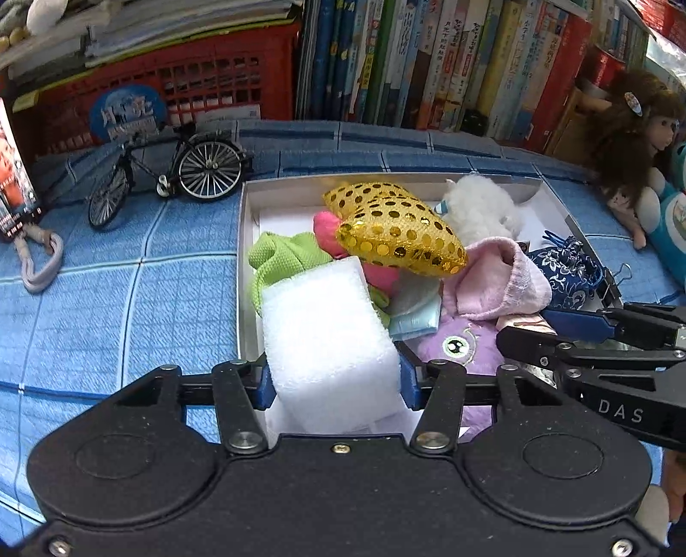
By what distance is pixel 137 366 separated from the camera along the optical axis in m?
0.174

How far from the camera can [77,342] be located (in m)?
0.175

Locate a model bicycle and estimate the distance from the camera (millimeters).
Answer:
(171, 175), 262 millimeters

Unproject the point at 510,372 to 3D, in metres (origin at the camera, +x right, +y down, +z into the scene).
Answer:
(0.054, 0.033, 0.088)

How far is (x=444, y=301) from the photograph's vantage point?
0.194 metres

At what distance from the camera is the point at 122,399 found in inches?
2.71

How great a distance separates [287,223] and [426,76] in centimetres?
25.7

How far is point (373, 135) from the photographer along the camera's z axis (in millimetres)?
333

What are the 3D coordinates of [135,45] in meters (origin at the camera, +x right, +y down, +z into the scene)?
(-0.183, -0.201, 0.187)

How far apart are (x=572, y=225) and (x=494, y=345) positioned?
185 mm

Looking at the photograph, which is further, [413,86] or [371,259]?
[413,86]

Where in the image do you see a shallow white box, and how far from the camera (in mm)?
(248,223), 230 mm

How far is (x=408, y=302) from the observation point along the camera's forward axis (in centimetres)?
19.4

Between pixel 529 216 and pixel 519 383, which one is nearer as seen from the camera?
pixel 519 383

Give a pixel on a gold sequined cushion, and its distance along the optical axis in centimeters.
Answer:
(395, 226), 16.3 centimeters

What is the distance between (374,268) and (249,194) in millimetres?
119

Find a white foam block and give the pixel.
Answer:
(325, 325)

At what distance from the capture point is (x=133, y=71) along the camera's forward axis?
0.726ft

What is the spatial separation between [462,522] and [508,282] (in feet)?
0.519

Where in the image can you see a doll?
(634, 142)

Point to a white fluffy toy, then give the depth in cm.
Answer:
[479, 210], 23.1 cm

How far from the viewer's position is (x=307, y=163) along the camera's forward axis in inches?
12.18

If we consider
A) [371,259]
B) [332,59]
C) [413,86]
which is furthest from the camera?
[413,86]
